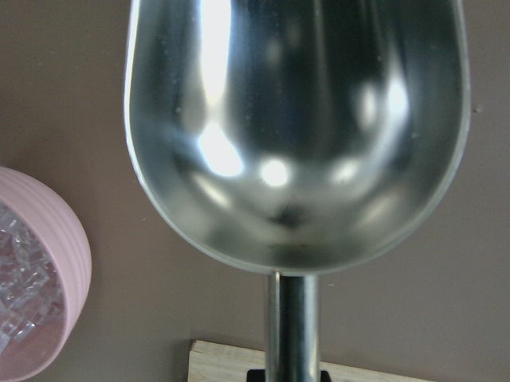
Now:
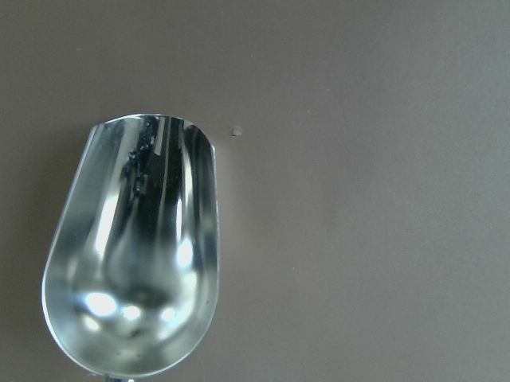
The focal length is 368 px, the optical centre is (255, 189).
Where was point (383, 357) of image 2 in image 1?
out of view
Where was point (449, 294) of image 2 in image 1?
out of view
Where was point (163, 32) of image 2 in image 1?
out of view
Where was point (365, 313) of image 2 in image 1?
out of view
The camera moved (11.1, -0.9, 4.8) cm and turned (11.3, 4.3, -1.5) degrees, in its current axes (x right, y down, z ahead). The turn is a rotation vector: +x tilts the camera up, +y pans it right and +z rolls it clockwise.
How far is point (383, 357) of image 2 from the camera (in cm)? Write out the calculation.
In image 1: out of view, so can't triangulate
Estimated depth ≈ 25.0 cm
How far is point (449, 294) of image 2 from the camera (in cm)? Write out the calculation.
In image 1: out of view, so can't triangulate
Estimated depth ≈ 24.1 cm
